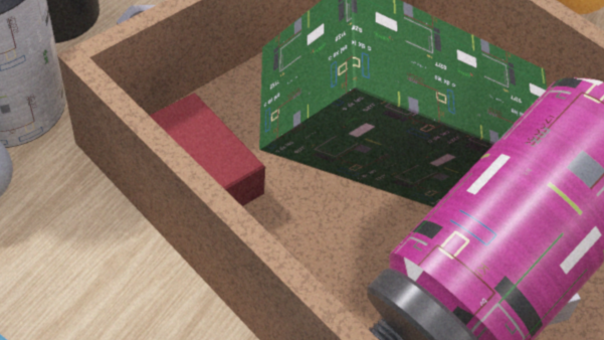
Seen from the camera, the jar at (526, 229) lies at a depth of 37 cm.
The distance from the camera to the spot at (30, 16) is 48 cm.
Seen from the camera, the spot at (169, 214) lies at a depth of 48 cm.
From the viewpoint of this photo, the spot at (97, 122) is 49 cm away.
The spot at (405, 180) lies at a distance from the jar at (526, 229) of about 12 cm.
